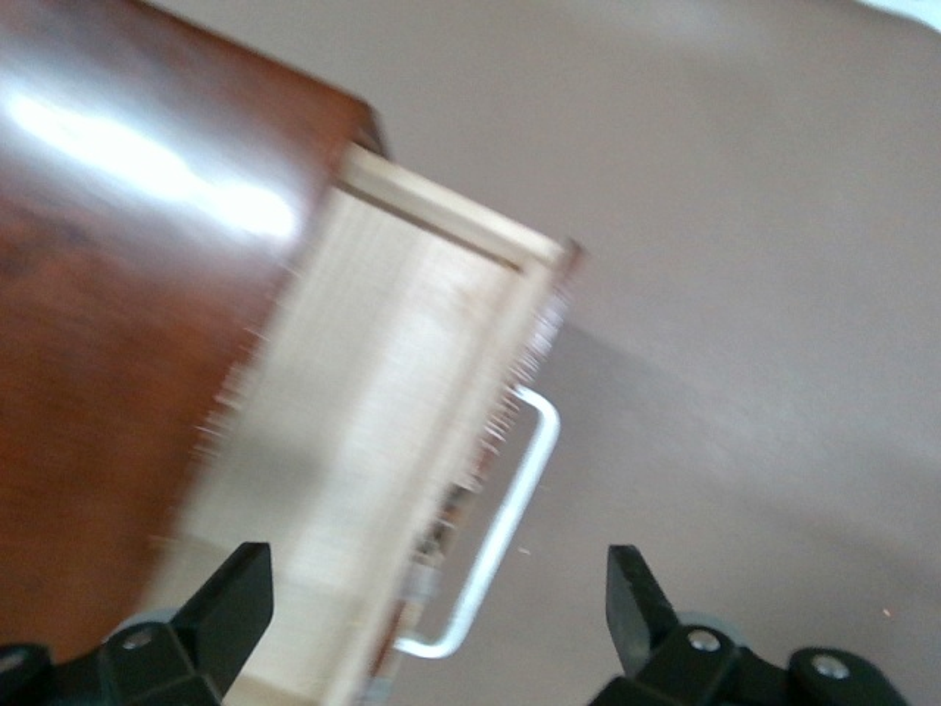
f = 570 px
Current distance from fingertips to the handle?
Answer:
326 mm.
